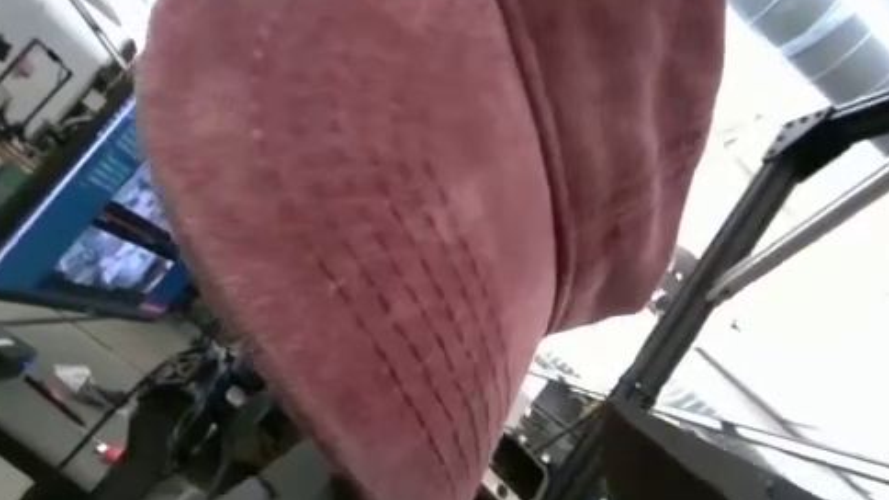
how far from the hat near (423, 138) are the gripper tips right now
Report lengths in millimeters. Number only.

52

